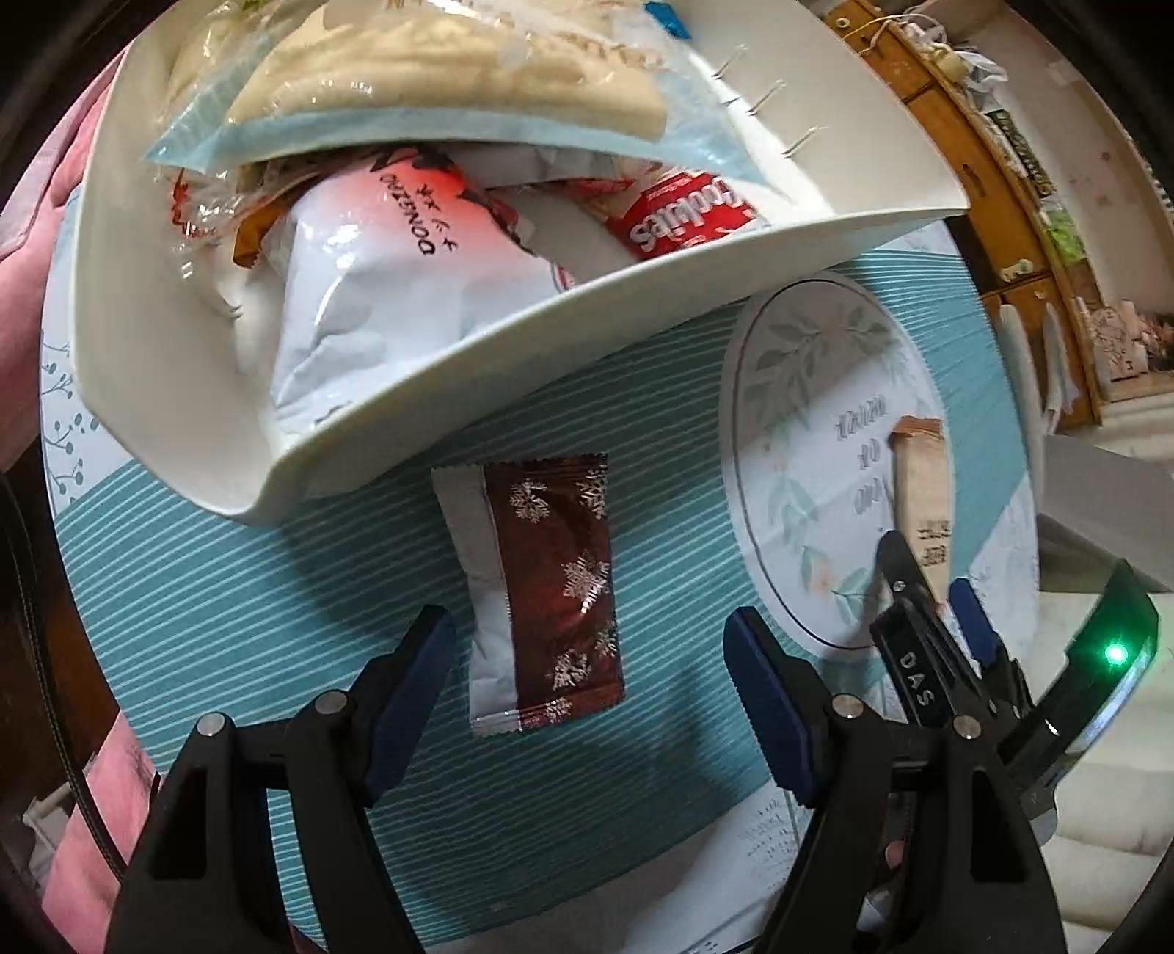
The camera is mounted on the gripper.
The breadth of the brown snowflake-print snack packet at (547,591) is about 41 millimeters.
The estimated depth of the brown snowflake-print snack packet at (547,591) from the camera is 124 millimeters.
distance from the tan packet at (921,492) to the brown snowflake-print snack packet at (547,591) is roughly 192 millimeters
